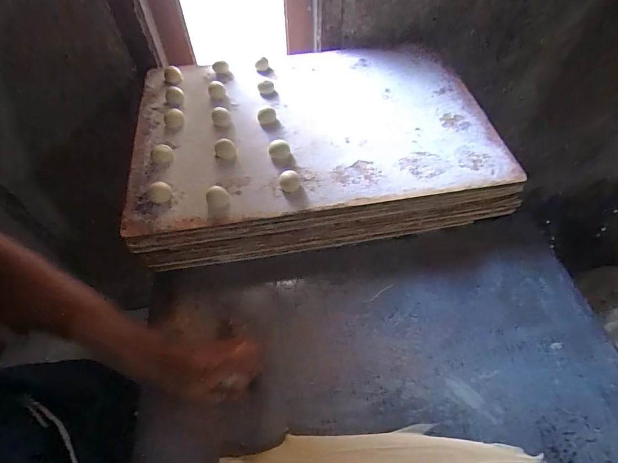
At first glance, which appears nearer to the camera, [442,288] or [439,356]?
[439,356]

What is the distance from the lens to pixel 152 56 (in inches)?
30.07

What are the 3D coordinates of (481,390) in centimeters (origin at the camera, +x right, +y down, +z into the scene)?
(21.4, 19.8, 42.0)

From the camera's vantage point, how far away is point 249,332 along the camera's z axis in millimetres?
470

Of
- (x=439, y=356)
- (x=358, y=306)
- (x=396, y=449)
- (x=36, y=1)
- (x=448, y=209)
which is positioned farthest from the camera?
(x=36, y=1)

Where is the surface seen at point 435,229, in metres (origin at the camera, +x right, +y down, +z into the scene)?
(0.212, -0.002, 0.582)

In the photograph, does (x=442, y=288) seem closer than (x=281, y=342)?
No

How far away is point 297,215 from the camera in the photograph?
50.1 cm

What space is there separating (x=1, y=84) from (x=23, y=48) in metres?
0.105

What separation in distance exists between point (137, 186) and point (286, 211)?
0.243 meters

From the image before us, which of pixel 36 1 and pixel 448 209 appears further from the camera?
pixel 36 1

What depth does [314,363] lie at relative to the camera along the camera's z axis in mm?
445

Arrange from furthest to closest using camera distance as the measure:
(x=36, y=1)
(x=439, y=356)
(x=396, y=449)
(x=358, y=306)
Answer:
(x=36, y=1) > (x=358, y=306) > (x=439, y=356) > (x=396, y=449)

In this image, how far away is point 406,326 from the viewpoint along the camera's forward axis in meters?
0.475

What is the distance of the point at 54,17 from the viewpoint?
28.92 inches

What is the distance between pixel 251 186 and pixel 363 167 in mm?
175

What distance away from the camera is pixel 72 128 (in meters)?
0.855

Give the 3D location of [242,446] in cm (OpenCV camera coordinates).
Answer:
(-8.0, 25.5, 39.6)

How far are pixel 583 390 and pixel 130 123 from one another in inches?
39.13

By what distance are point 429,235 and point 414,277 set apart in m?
0.090

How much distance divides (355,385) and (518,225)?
409 mm

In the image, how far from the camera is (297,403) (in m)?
0.418

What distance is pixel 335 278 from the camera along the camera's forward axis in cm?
52.9
